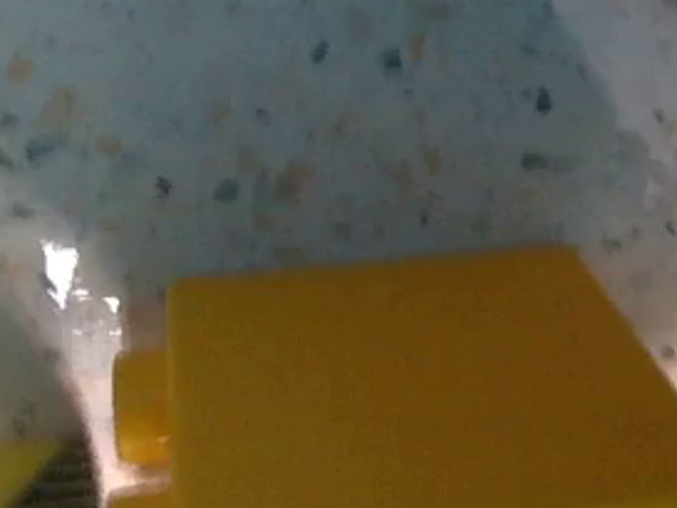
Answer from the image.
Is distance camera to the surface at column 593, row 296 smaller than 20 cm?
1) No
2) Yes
2

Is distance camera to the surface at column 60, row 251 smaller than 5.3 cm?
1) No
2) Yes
1

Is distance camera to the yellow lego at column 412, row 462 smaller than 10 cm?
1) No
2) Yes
2

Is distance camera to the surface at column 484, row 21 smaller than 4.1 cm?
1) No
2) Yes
1

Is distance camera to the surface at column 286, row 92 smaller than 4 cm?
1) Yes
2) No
2

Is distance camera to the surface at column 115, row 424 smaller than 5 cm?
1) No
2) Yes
1

